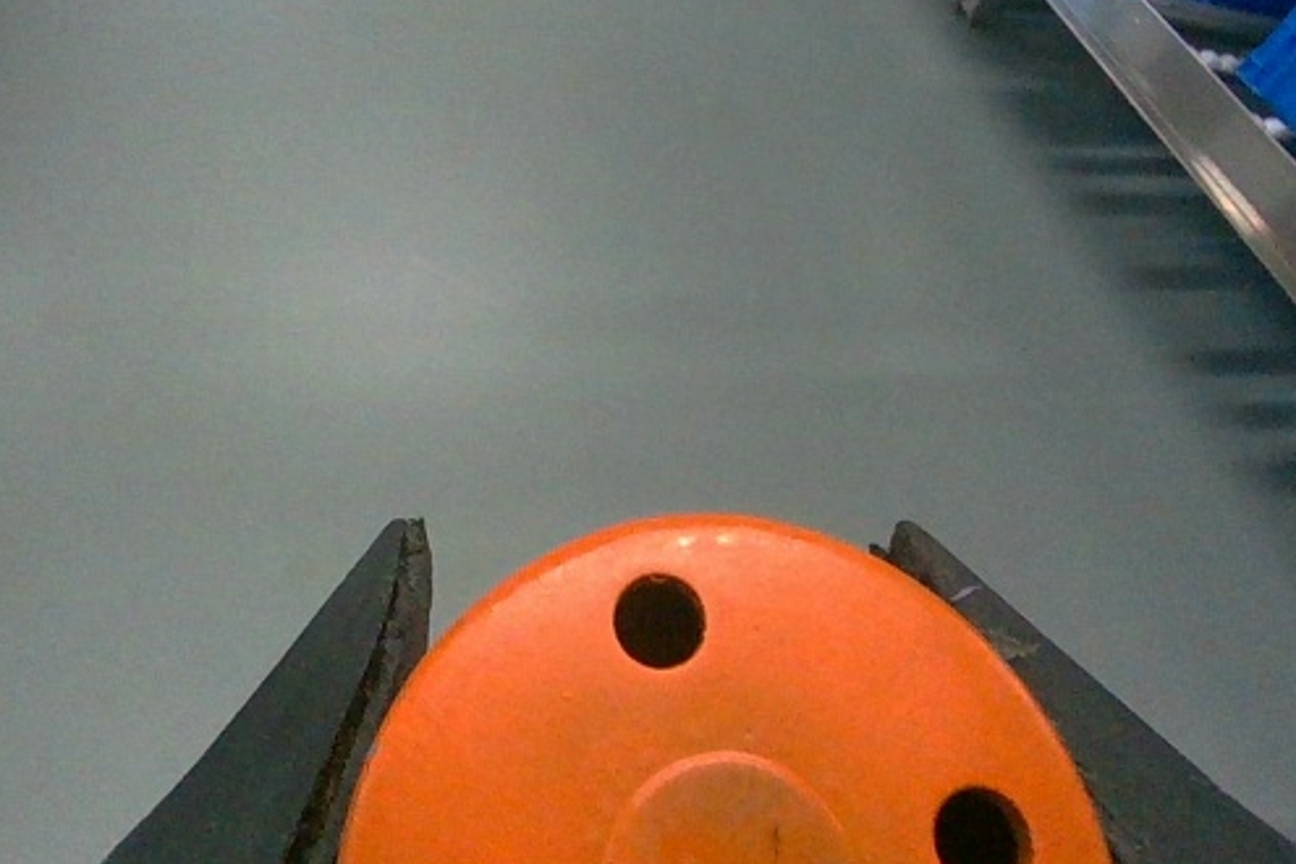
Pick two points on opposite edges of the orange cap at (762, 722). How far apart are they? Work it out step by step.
Physical span ≈ 4.3 cm
Edges: (386, 722), (1048, 722)
Span in pixels = 1048 − 386 = 662 px
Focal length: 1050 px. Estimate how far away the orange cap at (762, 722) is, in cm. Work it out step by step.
Distance from the camera = focal length × physical span / span in pixels = 1050 × 4.3 / 662 = 6.8 cm
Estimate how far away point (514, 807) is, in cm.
6.2
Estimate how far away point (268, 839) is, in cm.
9.4
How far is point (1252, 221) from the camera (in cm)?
128.3
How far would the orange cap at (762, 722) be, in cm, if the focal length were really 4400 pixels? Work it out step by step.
Distance from the camera = focal length × physical span / span in pixels = 4400 × 4.3 / 662 = 28.6 cm
